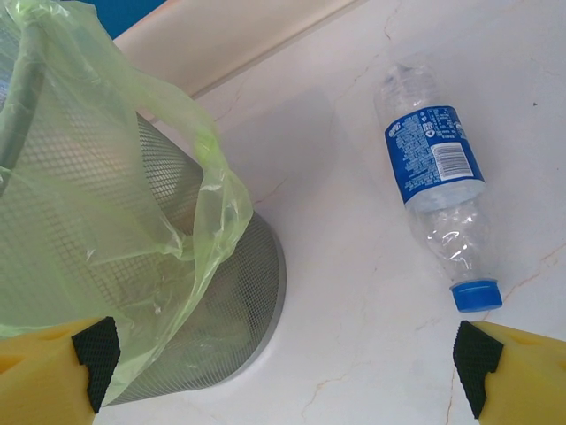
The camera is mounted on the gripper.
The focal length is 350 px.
Compared with the fingertips, the blue-labelled bottle located at (439, 190) sits off to the side by 0.12 metres right.
The depth of the blue-labelled bottle located at (439, 190) is 0.28 metres.
